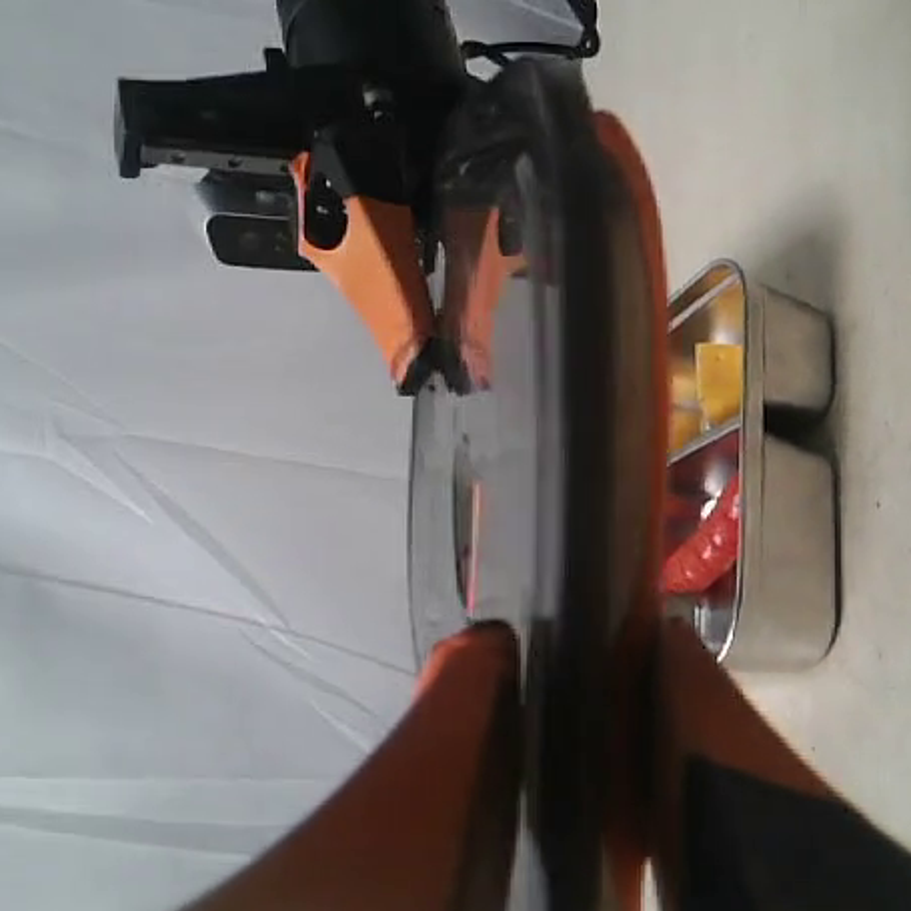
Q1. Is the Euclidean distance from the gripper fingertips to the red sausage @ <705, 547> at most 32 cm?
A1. no

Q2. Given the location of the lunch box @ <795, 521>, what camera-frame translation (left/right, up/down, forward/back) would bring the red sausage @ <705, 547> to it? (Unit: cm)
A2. right by 3.1 cm / up by 2.1 cm / back by 7.5 cm

